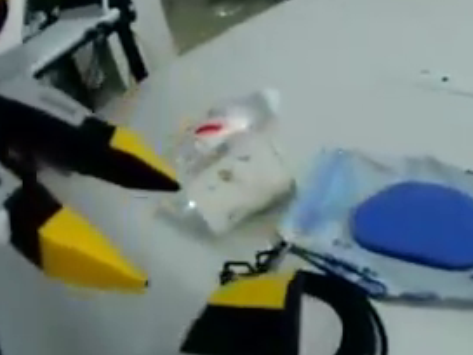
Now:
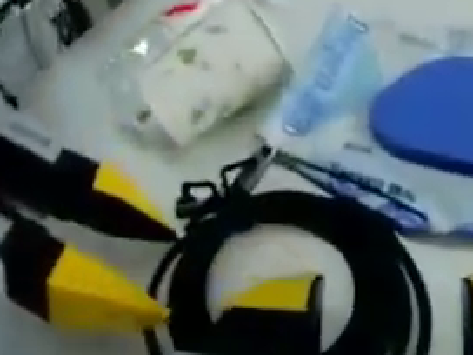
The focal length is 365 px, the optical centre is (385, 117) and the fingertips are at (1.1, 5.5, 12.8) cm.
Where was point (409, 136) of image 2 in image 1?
[375, 236]
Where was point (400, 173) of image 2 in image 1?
[369, 260]
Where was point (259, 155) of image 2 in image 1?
[279, 247]
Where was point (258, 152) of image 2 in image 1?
[278, 244]
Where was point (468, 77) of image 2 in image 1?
[416, 196]
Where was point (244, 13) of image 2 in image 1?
[263, 145]
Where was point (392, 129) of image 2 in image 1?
[364, 231]
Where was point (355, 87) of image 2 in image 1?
[340, 202]
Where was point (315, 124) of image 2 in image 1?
[314, 227]
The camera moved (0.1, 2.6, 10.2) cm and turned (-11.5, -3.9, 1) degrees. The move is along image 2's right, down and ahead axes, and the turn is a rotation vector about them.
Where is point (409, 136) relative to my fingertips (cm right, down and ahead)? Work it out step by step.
Match in image 1: (375, 236)
Lens distortion: too large to triangulate
Depth by eye ~ 17.2 cm
Right of the camera = (x - centre x) * depth / focal length = (409 - 385) * 17.2 / 365 = 1.1 cm
Down from the camera = (y - centre y) * depth / focal length = (136 - 117) * 17.2 / 365 = 0.9 cm
From the fingertips = (right, down, depth) - fingertips = (1.1, 0.9, 17.2) - (1.1, 5.5, 12.8) = (0.0, -4.6, 4.4) cm
Between the fingers? no
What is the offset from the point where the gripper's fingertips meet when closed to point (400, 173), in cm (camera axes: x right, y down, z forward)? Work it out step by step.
Match in image 1: (369, 260)
Lens distortion: small
Without the rotation = (369, 260) rotated by (11.5, 3.9, -1) degrees = (396, 181)
Disparity in y = 181 - 173 = 8 px, too small to triangulate
Depth by eye ~ 16.4 cm
Right of the camera = (x - centre x) * depth / focal length = (400 - 385) * 16.4 / 365 = 0.7 cm
Down from the camera = (y - centre y) * depth / focal length = (173 - 117) * 16.4 / 365 = 2.5 cm
From the fingertips = (right, down, depth) - fingertips = (0.7, 2.5, 16.4) - (1.1, 5.5, 12.8) = (-0.4, -3.0, 3.6) cm
Between the fingers? no
